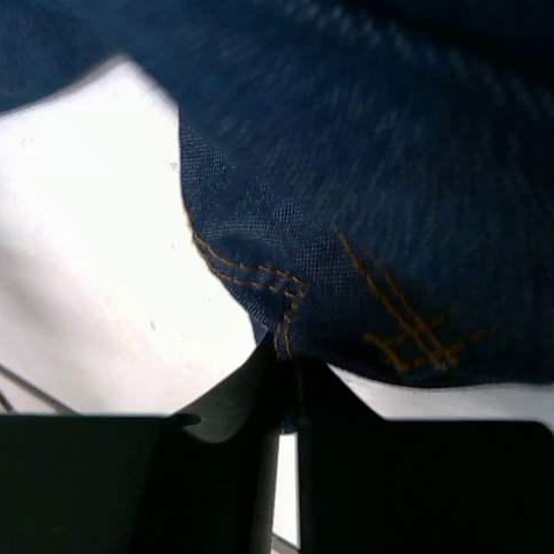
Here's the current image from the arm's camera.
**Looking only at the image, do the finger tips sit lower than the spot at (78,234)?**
Yes.

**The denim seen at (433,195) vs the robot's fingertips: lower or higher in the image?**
Higher.

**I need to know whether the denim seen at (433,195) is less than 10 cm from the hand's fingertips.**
Yes.

